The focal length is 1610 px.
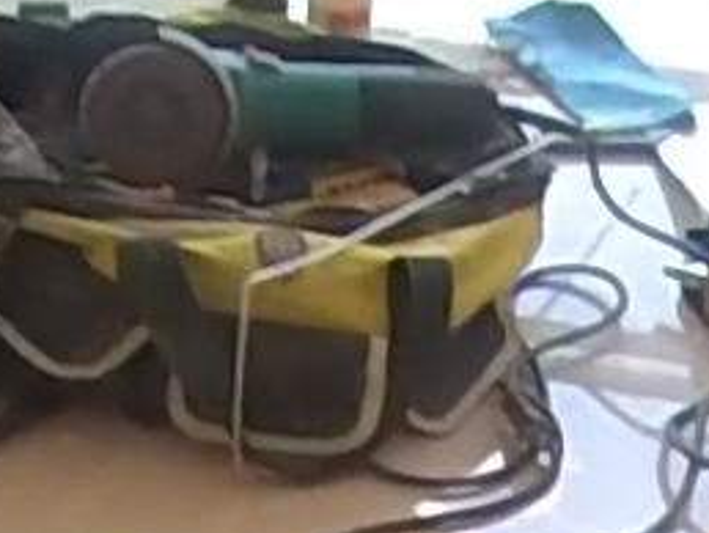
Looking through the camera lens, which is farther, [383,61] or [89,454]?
[383,61]

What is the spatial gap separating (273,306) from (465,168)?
0.840 feet

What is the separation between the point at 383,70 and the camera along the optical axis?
1188 millimetres

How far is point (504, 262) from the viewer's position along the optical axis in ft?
3.639

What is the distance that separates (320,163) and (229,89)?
0.102 m

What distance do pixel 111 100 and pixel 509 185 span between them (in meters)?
0.289

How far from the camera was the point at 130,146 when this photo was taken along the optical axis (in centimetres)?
114.7

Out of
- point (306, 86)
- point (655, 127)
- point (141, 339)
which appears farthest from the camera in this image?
point (655, 127)

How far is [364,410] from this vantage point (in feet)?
3.395

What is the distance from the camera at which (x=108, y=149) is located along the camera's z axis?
3.785 ft

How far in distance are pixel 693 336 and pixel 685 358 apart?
1.7 centimetres

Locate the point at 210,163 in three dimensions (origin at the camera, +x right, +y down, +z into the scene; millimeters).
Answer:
(-106, -75, 1174)

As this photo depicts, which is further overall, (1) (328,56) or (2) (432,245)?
(1) (328,56)

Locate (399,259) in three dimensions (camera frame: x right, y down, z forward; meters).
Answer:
(0.029, -0.005, 1.038)

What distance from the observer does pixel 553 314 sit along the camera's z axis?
4.040 ft

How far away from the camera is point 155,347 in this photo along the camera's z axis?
1.008 m

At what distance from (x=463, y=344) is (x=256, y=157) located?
0.714 ft

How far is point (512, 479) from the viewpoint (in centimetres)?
105.3

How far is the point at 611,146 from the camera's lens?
4.863 feet

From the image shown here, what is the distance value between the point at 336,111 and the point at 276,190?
0.245ft

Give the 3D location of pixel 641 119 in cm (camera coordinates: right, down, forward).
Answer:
(26.9, -13.9, 152.7)

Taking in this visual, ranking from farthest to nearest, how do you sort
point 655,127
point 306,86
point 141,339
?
point 655,127
point 306,86
point 141,339

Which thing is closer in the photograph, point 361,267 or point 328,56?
point 361,267
